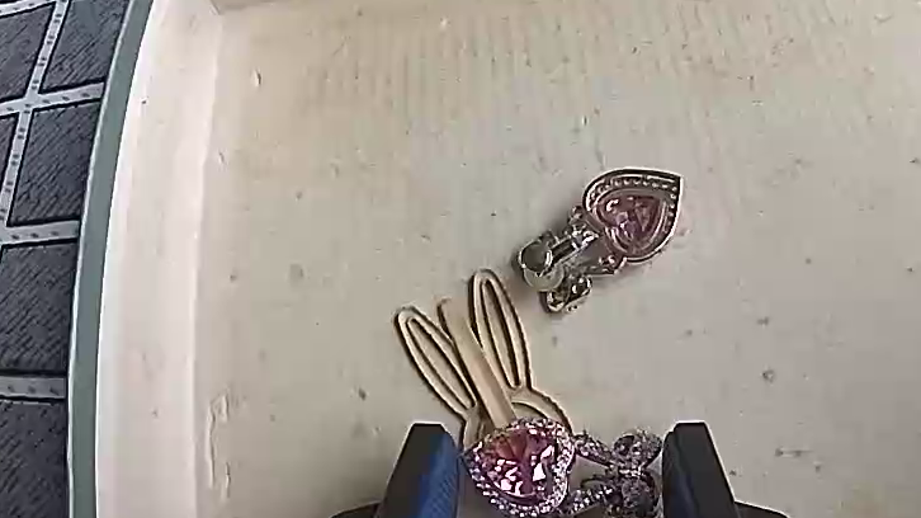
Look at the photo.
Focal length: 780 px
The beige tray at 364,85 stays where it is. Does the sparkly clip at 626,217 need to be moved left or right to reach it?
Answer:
left
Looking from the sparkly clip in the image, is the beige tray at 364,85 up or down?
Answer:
up
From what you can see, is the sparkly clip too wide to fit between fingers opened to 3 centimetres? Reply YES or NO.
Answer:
NO
